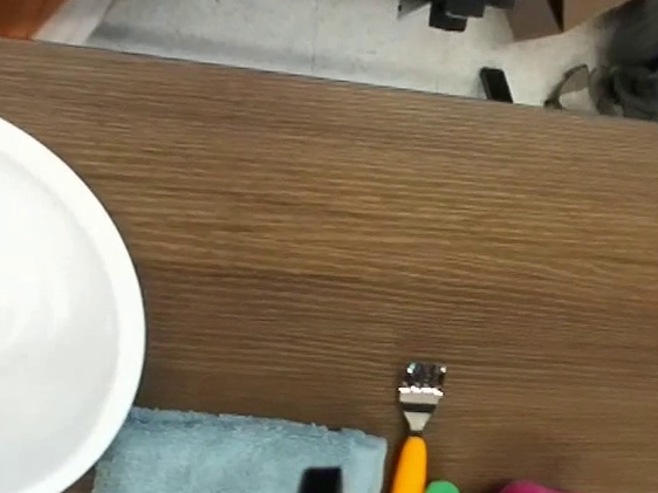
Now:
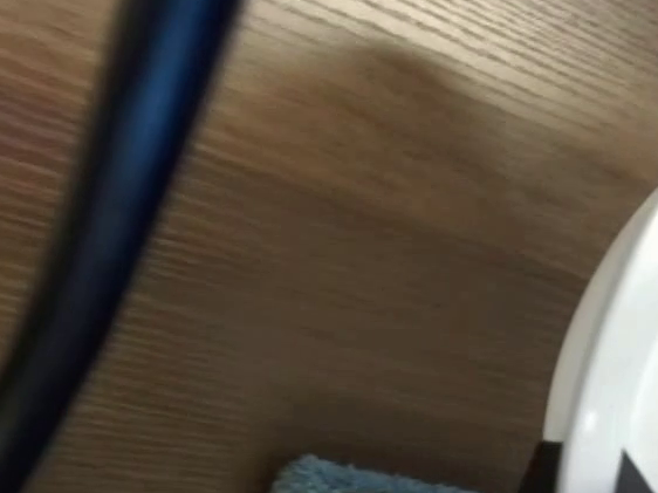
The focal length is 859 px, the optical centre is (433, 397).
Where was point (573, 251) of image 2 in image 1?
[280, 256]
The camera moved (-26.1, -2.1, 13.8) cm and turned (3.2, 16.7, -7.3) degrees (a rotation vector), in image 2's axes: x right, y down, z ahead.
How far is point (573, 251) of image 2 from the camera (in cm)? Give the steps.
Match in image 1: (280, 256)
Lens distortion: small
Without the rotation = (280, 256) rotated by (-3.2, -16.7, 7.3) degrees = (21, 257)
Shift in x = 21 - 573 = -552 px
Pixels from centre = 21 - 433 = -412 px
Depth = (focal length * move right - pixels from centre * move ahead) / shift = (859 * (-26.1) - (-412) * 13.8) / (-552) = (-22419.9 - (-5685.6)) / (-552) = -16734.3 / (-552) = 30.3 cm
